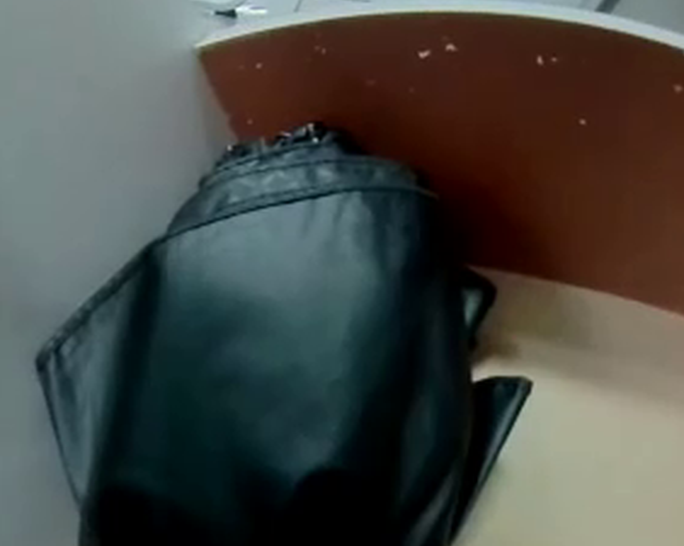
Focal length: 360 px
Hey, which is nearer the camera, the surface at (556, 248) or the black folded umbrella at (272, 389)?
The black folded umbrella at (272, 389) is the nearer one.
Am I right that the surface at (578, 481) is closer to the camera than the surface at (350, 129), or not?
yes
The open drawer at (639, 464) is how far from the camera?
I'd estimate 8.8cm.
